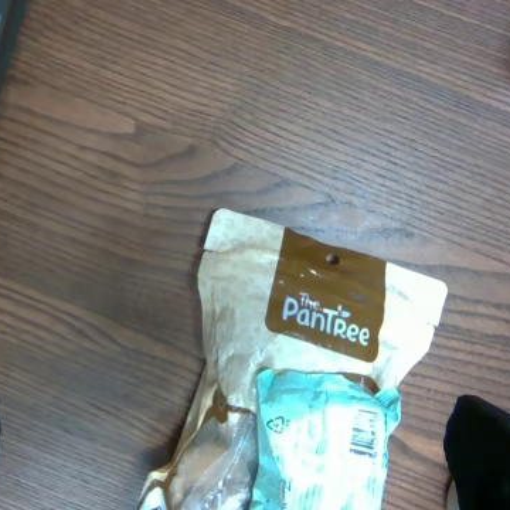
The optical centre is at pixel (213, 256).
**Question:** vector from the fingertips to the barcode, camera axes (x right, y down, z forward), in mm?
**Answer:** (81, 51, 143)

